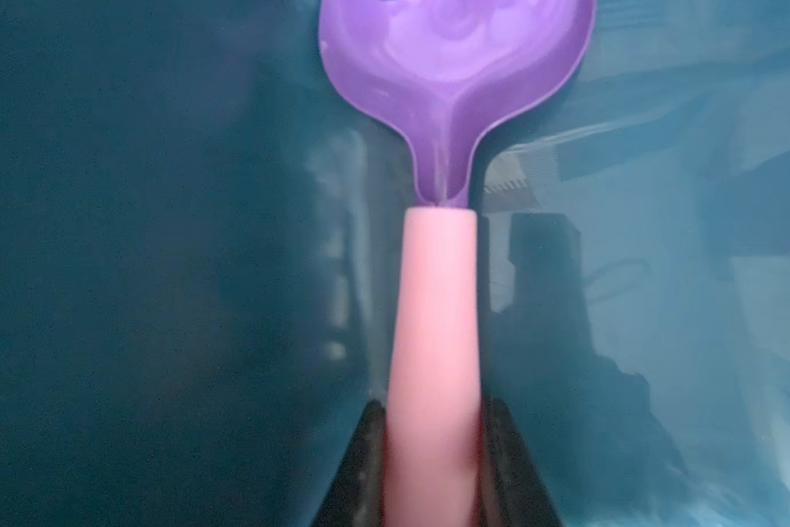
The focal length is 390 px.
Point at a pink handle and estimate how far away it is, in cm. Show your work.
Location: (434, 400)
Edge pixels: (390, 383), (479, 385)
Span in pixels = √((479 − 390)² + (385 − 383)²) = 89 px
True span ≈ 1.9 cm
Distance from the camera = focal length × true span ÷ span in pixels = 390 × 1.9 ÷ 89 = 8.3 cm
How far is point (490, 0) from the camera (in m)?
0.093
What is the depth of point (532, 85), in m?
0.092
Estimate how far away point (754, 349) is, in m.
0.089
